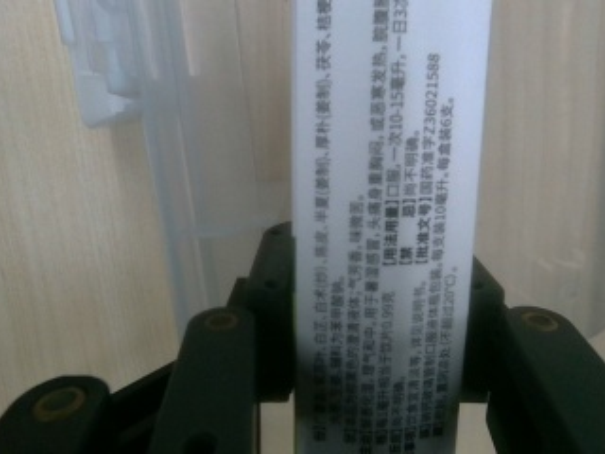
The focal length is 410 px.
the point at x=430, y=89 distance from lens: 6 centimeters
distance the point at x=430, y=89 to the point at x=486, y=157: 15 centimeters
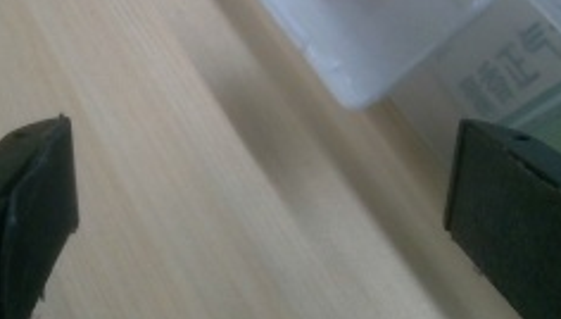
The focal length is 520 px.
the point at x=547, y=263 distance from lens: 8 centimeters
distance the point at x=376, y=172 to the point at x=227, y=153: 6 centimeters
